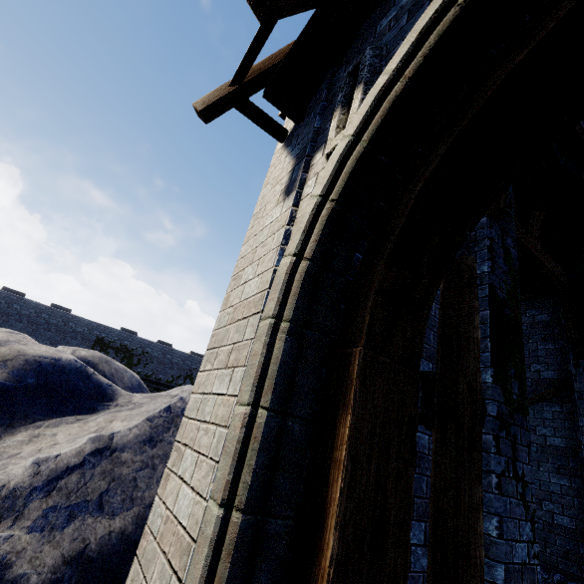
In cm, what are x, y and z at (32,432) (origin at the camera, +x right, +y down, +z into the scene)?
(-250, 135, 304)

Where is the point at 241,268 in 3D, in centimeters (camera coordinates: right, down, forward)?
(-47, -21, 297)

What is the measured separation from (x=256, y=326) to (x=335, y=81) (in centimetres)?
261

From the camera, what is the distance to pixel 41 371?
372cm

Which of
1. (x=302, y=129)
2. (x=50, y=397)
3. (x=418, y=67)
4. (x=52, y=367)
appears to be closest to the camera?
(x=418, y=67)

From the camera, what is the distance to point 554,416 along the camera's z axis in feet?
24.4

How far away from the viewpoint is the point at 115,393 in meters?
4.51

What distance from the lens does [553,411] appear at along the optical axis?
24.6 feet

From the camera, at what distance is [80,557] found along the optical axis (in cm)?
225

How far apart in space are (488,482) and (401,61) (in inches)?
150

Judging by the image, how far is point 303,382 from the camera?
1.39 m

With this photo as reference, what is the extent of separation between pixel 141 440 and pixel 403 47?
3939 millimetres

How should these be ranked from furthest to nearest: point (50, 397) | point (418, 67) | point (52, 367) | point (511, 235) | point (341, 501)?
1. point (511, 235)
2. point (52, 367)
3. point (50, 397)
4. point (418, 67)
5. point (341, 501)

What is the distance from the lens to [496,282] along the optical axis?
4244mm

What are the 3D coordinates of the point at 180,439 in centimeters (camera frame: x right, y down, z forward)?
(-85, 113, 240)

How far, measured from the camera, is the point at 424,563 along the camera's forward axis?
2762 millimetres

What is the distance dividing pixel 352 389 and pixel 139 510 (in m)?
2.66

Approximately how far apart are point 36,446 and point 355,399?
3.15m

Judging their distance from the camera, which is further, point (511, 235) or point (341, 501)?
point (511, 235)

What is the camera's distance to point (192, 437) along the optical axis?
88.0 inches

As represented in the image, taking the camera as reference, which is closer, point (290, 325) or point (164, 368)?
point (290, 325)

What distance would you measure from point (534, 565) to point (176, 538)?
3707mm
